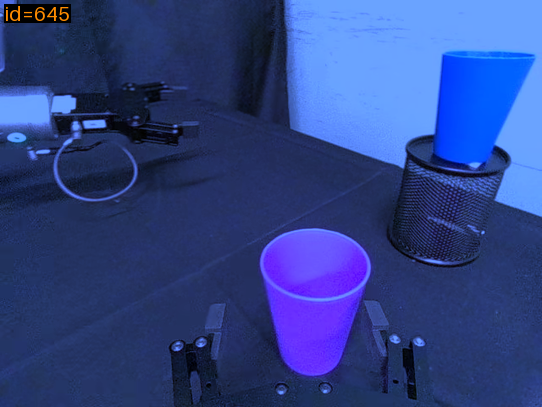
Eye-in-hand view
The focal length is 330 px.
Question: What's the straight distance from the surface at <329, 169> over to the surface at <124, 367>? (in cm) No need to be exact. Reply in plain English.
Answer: I get 37 centimeters.

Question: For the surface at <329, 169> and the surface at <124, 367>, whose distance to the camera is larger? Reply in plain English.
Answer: It would be the surface at <329, 169>.

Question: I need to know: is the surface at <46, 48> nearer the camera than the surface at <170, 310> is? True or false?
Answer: false

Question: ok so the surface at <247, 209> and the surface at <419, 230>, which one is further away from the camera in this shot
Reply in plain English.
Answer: My answer is the surface at <247, 209>.

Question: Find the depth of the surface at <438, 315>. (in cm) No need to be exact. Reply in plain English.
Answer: It's roughly 26 centimeters from the lens.

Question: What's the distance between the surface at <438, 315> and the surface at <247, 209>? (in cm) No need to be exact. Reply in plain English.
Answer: Around 23 centimeters, point to point.

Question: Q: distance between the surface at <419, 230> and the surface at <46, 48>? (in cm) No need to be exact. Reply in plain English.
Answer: My estimate is 78 centimeters.

